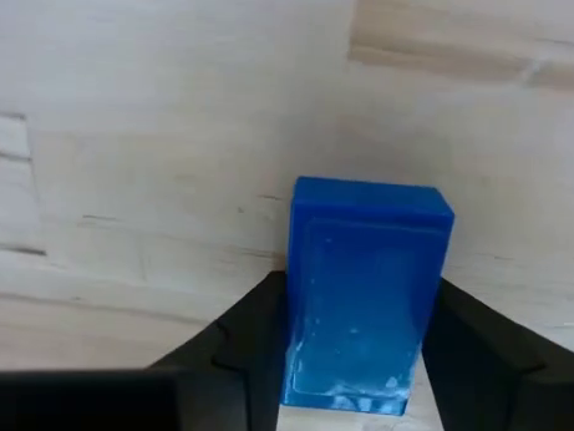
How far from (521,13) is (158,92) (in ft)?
0.26

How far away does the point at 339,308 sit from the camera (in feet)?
0.30

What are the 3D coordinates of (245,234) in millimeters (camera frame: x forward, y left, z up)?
(106, 10, -5)

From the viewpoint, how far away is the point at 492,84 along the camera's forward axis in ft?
0.28

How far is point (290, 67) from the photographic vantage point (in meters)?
0.09

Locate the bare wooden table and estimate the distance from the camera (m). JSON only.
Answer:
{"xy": [103, 182], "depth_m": 0.103}

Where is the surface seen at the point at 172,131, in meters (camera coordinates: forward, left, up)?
(0.096, 0.026, 0.019)

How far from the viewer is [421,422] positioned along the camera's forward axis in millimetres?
131

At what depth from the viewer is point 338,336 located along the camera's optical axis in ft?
0.31

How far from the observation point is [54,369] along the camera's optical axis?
0.13 metres

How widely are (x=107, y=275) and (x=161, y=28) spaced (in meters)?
0.07

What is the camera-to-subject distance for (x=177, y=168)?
100mm

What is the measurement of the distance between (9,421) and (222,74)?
0.07m

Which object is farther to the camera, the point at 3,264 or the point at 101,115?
the point at 3,264

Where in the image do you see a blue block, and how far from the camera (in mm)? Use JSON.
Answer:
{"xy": [361, 294], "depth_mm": 90}

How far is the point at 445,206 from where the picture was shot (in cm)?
8.5

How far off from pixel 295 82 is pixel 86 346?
10.2 centimetres

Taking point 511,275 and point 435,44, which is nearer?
point 435,44
